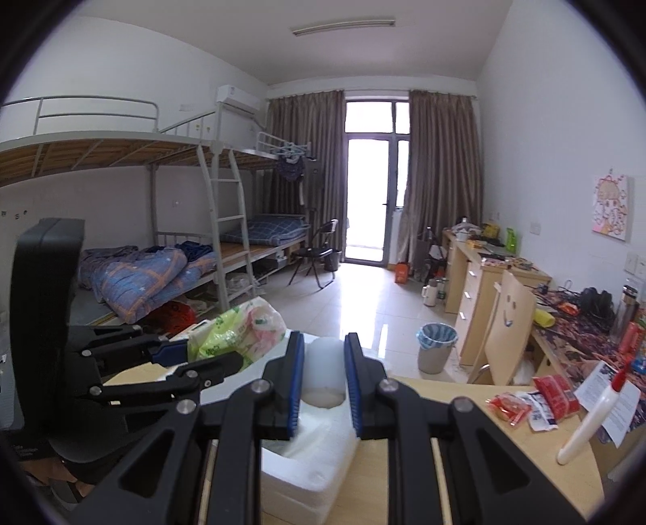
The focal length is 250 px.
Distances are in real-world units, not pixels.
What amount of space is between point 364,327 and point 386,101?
3.293m

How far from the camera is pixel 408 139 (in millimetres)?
2986

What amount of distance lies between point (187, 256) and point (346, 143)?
2.819m

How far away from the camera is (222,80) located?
7.957 ft

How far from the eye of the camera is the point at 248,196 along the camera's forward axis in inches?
141.59

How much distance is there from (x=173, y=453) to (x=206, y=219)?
129.10 inches

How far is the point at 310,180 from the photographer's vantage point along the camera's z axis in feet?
10.891

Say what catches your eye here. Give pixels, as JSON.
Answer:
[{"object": "white bottle", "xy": [594, 420]}]

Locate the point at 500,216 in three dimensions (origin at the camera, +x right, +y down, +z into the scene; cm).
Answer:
(194.6, -64.0, 214.7)

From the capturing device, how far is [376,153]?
332.1 cm

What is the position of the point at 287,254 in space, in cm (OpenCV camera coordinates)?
(-48.4, -27.6, 331.2)

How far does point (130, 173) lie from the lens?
5.640ft

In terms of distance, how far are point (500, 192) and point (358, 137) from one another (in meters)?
2.184

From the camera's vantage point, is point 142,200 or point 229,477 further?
point 142,200

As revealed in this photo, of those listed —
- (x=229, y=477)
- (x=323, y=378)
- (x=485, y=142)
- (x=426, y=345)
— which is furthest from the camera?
(x=485, y=142)

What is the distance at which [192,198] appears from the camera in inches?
102.22

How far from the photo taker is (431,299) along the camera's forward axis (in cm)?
243.8

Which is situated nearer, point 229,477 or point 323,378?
point 229,477
